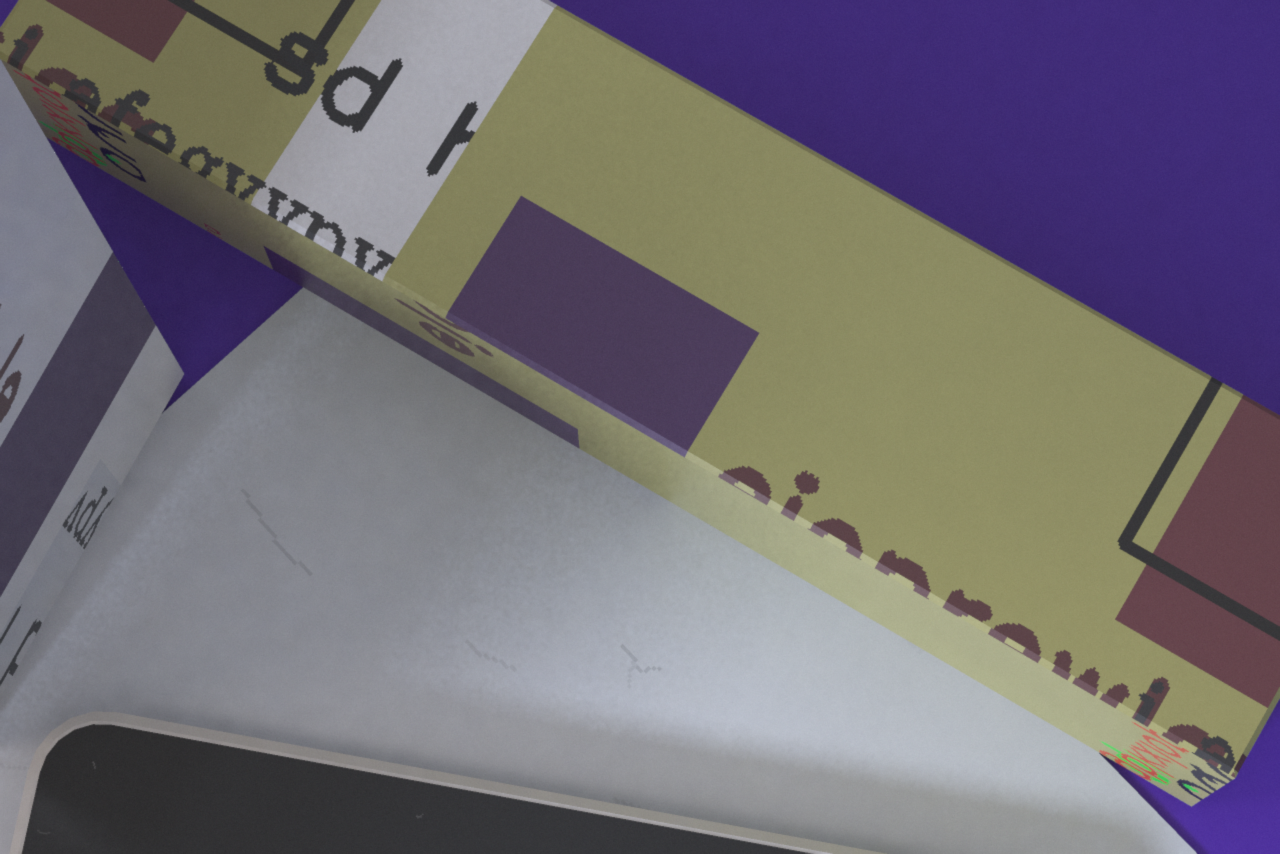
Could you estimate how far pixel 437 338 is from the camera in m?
0.46

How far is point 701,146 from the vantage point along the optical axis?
446 mm

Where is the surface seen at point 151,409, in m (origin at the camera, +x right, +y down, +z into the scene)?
(-0.069, -0.002, 0.468)

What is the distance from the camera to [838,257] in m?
0.44

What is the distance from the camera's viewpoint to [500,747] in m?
0.47

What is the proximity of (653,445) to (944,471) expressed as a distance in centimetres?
3.9

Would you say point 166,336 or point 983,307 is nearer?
point 983,307

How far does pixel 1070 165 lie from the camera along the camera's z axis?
48.4 centimetres

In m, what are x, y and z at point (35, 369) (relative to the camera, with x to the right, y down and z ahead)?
(-0.074, -0.007, 0.405)

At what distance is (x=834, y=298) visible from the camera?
0.44 meters

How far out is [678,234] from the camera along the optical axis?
44.3 centimetres

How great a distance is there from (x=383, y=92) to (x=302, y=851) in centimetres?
10.5

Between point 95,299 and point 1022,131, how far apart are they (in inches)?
5.74

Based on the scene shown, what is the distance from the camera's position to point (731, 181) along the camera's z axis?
44.5 centimetres

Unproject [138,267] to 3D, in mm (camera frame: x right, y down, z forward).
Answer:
(-73, -23, 481)

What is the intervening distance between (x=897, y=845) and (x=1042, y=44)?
0.12m

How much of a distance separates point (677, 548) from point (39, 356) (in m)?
0.11

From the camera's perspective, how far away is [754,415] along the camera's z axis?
1.437 feet

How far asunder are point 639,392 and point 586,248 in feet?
0.07

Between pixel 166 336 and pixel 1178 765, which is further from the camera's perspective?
pixel 166 336
